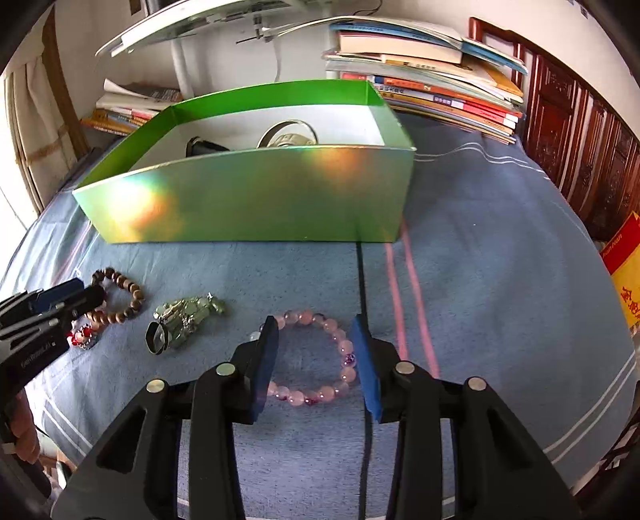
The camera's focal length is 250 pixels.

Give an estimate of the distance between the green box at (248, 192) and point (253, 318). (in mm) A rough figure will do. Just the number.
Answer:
76
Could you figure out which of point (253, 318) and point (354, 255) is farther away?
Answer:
point (354, 255)
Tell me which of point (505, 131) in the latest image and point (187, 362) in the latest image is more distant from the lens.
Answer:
point (505, 131) in the latest image
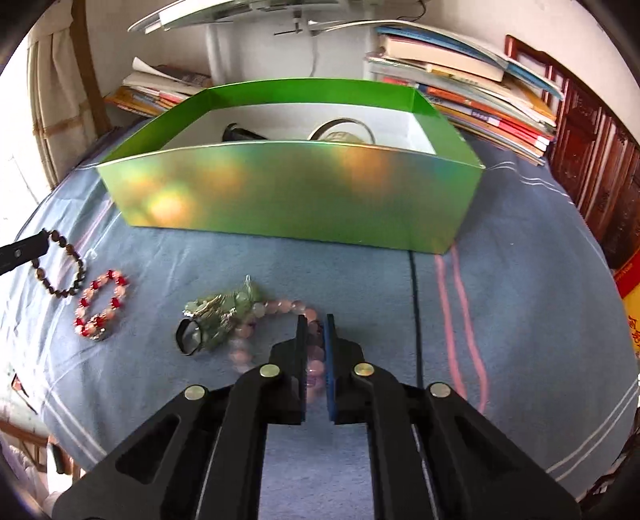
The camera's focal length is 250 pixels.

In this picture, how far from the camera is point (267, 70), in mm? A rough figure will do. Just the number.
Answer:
468
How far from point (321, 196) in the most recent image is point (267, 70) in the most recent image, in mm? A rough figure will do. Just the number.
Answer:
558
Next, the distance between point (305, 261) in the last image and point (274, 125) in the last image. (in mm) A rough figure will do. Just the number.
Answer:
230
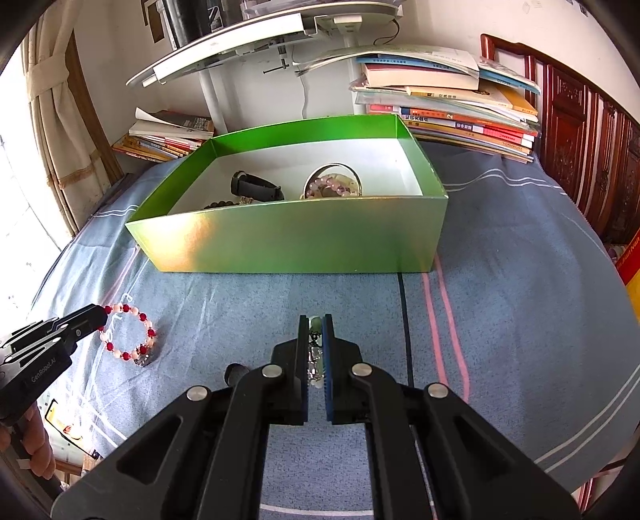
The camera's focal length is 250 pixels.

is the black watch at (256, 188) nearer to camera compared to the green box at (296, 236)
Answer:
No
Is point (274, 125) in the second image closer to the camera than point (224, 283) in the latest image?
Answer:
No
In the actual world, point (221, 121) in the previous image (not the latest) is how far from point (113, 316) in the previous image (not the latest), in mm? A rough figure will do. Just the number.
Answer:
285
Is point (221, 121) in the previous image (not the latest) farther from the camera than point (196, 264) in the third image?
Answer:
Yes
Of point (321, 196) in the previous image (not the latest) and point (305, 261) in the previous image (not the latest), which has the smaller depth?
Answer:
point (321, 196) in the previous image (not the latest)
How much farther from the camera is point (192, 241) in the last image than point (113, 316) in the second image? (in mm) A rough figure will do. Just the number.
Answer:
59
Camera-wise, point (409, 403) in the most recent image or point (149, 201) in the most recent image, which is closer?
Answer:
point (409, 403) in the most recent image
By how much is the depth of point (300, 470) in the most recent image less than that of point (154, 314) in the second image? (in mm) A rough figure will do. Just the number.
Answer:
31
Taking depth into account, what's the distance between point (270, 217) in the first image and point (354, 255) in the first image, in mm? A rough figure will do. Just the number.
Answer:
62
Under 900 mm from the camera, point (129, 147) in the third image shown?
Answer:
Yes
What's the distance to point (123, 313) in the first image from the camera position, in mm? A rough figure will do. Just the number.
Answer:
141
